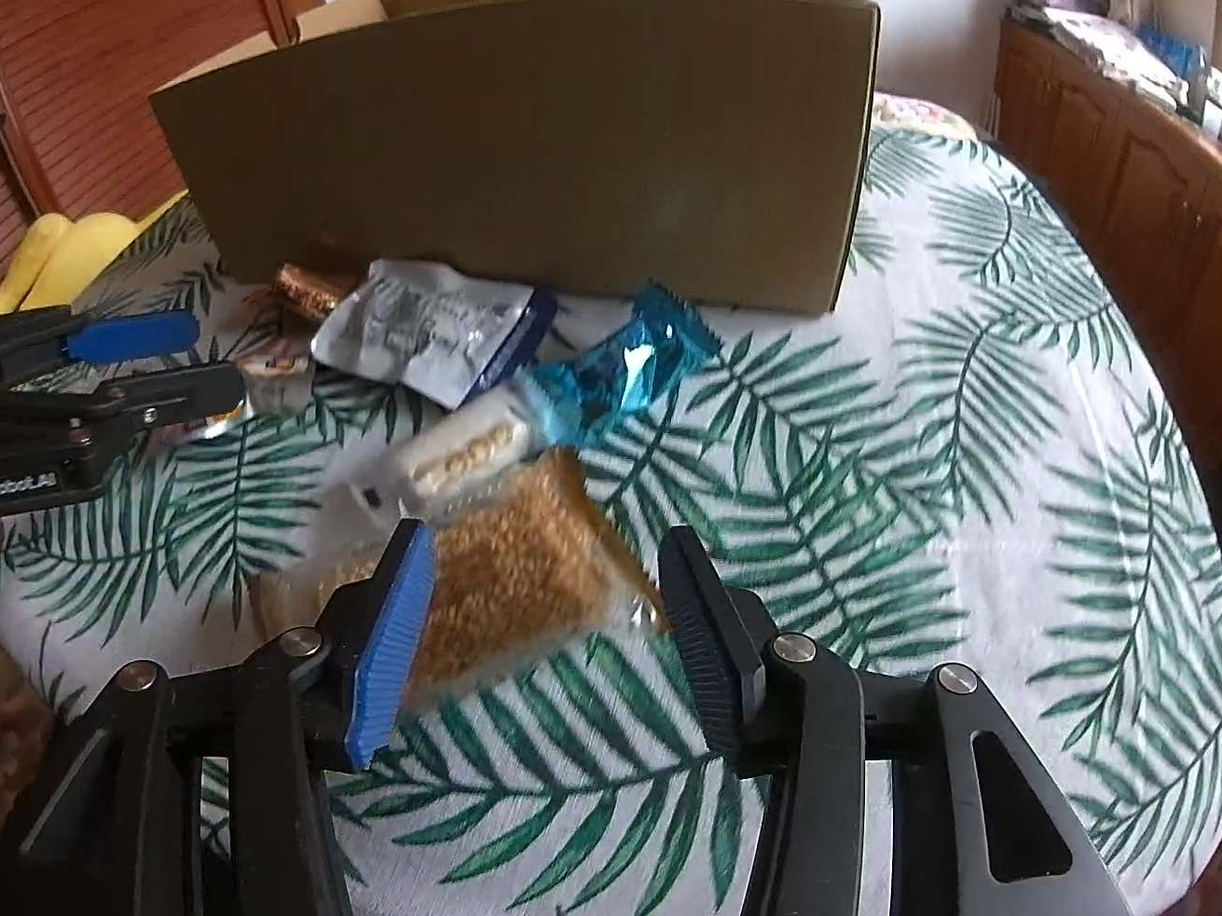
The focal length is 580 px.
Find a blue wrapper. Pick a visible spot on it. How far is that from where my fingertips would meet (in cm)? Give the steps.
Where the fingertips would meet: pixel (549, 544), depth ≈ 12.9 cm
Blue wrapper: pixel (578, 396), depth ≈ 18.0 cm
Ahead = object depth - fingertip depth = 18.0 - 12.9 = 5.1 cm
Right of the fingertips ≈ 0.9 cm
Down from the fingertips ≈ -3.3 cm
Distance = √(ahead² + right² + down²) = √(5.1² + 0.9² + (-3.3)²) = 6.1 cm
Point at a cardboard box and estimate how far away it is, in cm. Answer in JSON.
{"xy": [578, 123], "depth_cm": 17.4}
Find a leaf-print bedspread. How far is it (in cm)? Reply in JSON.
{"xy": [945, 468], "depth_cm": 15.1}
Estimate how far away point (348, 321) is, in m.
0.221
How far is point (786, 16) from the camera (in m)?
0.128
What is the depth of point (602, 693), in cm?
12.6
